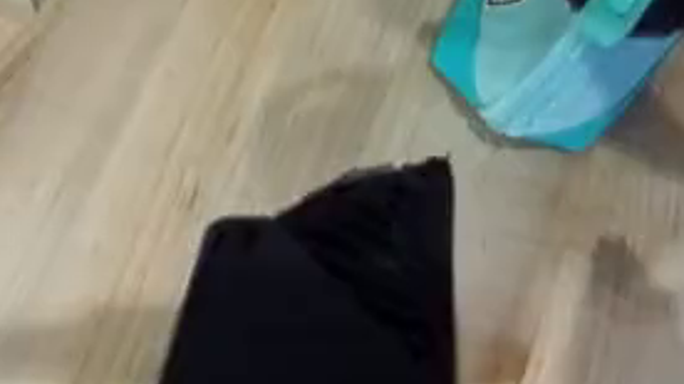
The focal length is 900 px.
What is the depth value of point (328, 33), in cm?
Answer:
Estimated at 38.1 centimetres.
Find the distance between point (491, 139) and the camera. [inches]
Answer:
Roughly 14.7 inches.
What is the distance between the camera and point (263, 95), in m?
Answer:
Roughly 0.374 metres.
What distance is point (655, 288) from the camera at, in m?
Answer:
Somewhere near 0.364 metres.
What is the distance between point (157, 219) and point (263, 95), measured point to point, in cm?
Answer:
Somewhere around 6.4 centimetres.
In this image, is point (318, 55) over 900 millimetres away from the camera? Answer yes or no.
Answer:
No
